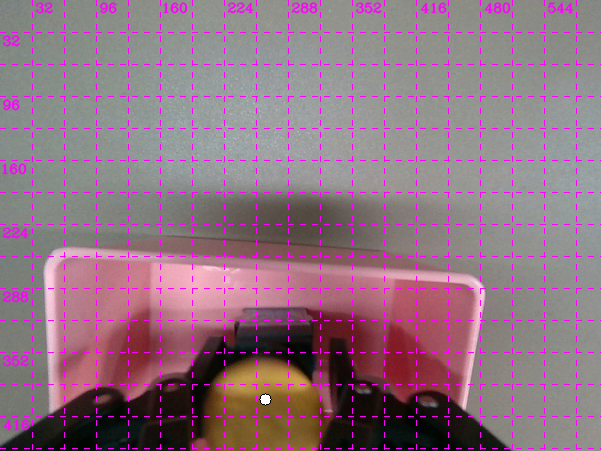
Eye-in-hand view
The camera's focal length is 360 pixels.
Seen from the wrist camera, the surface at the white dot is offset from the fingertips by 0.002 m to the left.
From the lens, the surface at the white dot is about 0.117 m away.
